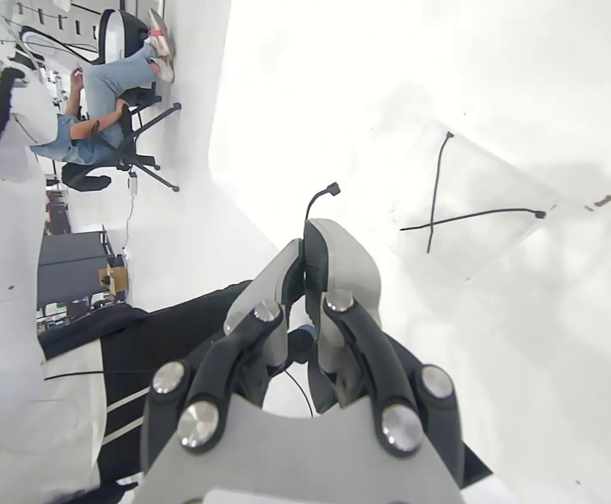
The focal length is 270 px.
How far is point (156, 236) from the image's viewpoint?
281.7 centimetres

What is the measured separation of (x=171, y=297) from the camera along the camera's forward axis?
281.0 cm

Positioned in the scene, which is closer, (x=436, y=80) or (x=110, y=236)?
(x=436, y=80)

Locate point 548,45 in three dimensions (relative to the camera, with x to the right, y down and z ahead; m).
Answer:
(0.148, -0.127, 0.156)

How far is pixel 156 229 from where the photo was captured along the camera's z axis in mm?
2786

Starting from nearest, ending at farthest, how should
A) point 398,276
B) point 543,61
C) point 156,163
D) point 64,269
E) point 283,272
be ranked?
point 283,272 < point 543,61 < point 398,276 < point 156,163 < point 64,269

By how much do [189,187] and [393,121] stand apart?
214.0 centimetres

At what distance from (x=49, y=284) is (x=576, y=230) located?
4.914 meters

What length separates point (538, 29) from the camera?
0.517 feet

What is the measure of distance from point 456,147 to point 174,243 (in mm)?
2659

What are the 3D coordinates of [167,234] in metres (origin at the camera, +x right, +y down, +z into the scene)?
(-1.357, -0.175, 2.576)

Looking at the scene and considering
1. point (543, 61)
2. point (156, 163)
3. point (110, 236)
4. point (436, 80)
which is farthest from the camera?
point (110, 236)

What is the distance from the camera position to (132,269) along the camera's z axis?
3.731 meters

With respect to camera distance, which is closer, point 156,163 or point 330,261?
point 330,261

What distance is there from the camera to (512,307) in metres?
0.196

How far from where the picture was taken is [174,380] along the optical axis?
71 millimetres

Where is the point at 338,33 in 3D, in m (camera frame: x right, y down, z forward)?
(0.033, -0.217, 0.249)

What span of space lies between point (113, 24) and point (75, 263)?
10.555 ft

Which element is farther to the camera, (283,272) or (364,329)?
(283,272)

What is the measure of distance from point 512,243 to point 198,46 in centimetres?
215.6

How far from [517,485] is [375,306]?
9.71 inches

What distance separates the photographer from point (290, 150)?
324mm

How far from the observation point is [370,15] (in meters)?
0.226
